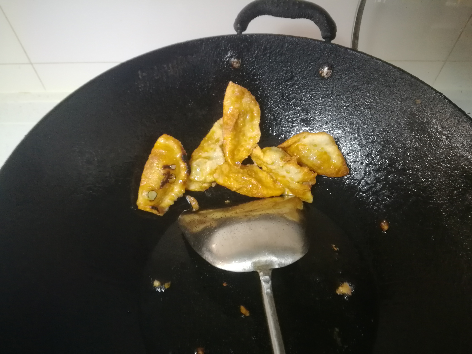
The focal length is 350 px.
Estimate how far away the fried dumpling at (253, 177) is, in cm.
32.8
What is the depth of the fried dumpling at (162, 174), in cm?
31.6
